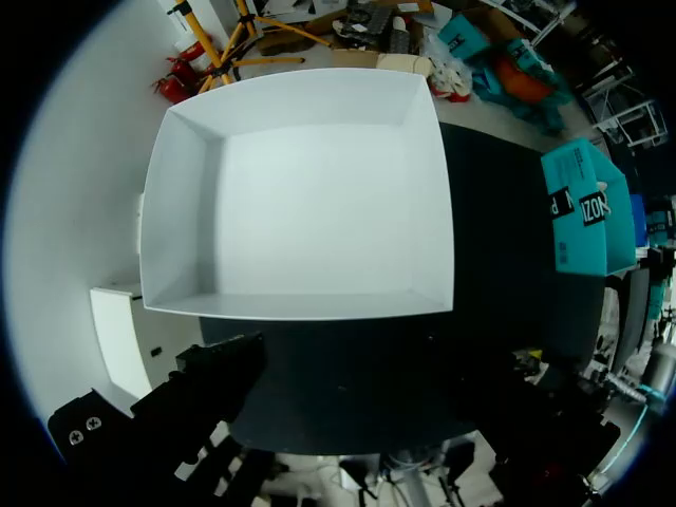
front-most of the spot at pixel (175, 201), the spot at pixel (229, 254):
the spot at pixel (175, 201)
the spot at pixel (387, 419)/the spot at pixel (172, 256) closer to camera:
the spot at pixel (172, 256)
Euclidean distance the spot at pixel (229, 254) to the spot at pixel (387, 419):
42.4 centimeters
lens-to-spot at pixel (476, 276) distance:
34.8 centimeters
